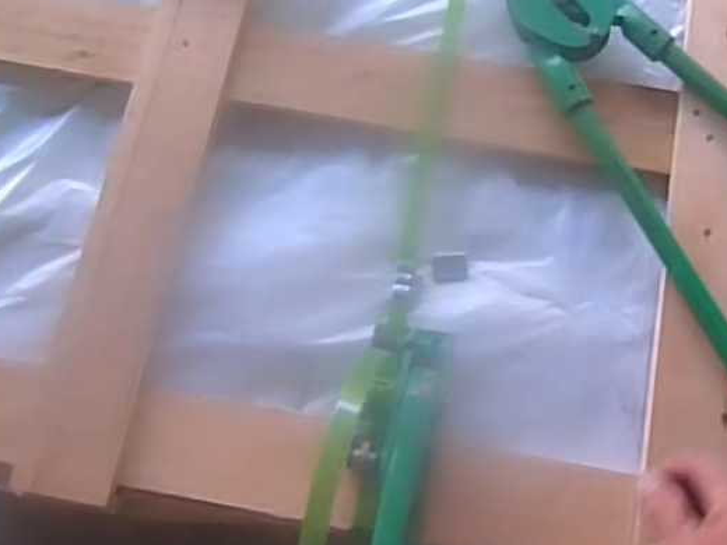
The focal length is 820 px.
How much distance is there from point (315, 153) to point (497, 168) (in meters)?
0.166

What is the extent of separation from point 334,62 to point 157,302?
0.270 meters

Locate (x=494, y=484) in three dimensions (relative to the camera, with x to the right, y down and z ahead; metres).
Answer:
(0.104, 0.164, 0.667)

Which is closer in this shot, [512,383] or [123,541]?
[512,383]

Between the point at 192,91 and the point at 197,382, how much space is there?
25.6 centimetres

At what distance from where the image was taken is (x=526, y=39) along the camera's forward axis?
0.733 m

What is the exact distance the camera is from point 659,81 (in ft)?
2.420

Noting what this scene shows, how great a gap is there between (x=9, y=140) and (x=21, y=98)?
4.3 cm

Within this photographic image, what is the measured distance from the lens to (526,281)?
70.7 cm

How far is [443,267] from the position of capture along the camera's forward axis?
0.715 meters

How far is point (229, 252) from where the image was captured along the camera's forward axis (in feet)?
2.363

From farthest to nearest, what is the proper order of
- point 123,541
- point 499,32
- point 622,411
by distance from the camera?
1. point 123,541
2. point 499,32
3. point 622,411

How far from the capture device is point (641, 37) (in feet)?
2.292

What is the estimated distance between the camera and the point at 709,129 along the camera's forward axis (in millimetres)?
684

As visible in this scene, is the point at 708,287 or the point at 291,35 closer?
the point at 708,287

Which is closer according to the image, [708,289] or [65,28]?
[708,289]

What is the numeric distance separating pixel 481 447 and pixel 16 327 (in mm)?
420

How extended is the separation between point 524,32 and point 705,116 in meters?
0.176

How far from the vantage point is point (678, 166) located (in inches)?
27.13

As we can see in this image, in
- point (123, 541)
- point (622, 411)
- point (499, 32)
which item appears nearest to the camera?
point (622, 411)

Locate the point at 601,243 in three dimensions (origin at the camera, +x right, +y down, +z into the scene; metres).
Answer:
(0.206, -0.026, 0.702)

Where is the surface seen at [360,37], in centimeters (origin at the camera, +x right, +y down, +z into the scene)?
(-0.3, -22.6, 76.8)

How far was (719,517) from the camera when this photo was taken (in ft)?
1.655
